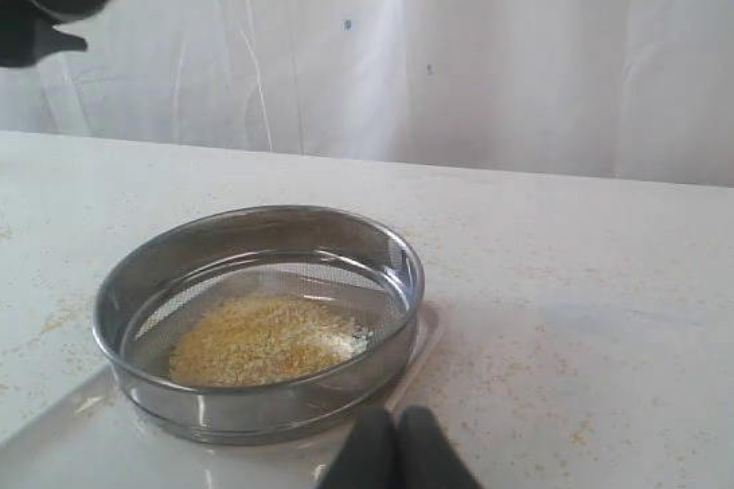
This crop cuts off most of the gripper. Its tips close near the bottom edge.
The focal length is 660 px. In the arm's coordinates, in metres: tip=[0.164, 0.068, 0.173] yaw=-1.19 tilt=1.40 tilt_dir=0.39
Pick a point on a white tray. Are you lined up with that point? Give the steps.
White tray: at (104, 486)
Going straight down, the gripper lands: below the picture
Error right in the picture ≈ -0.151 m
Error up in the picture ≈ 0.164 m
Picture right, in the arm's axes = (cos(yaw), sin(yaw)) = (cos(-1.19), sin(-1.19)) = (0.372, -0.928)
Picture up, in the arm's axes = (-sin(yaw), cos(yaw)) = (0.928, 0.372)
Move = error right × picture right + error up × picture up = -0.151 × (0.372, -0.928) + 0.164 × (0.928, 0.372) = (0.096, 0.201) m
Goal = tip + move = (0.164, 0.068) + (0.096, 0.201) = (0.260, 0.269) m
Length of the move = √(0.096² + 0.201²) = 0.223 m
Lined up (within 0.02 m)? 0.223 ≥ 0.02, so no
